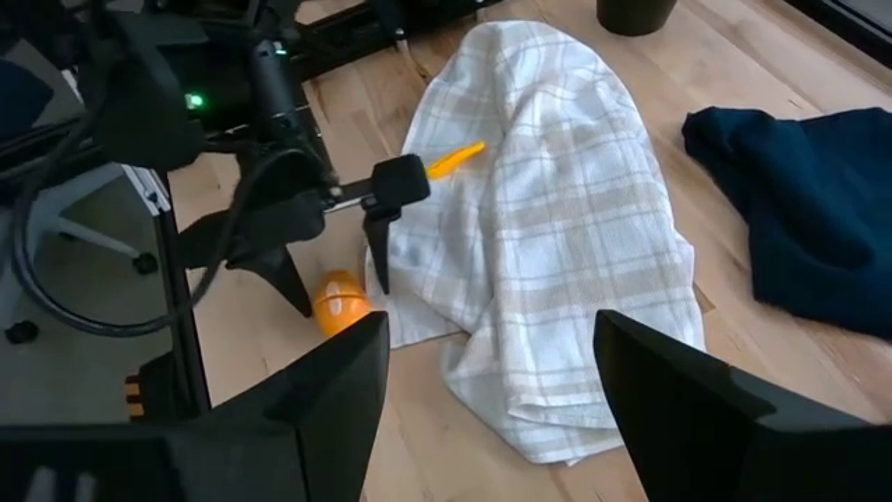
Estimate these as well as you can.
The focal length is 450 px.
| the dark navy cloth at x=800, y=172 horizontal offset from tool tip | Right 27.9 centimetres. |
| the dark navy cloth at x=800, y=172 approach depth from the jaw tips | 27.9 centimetres. |
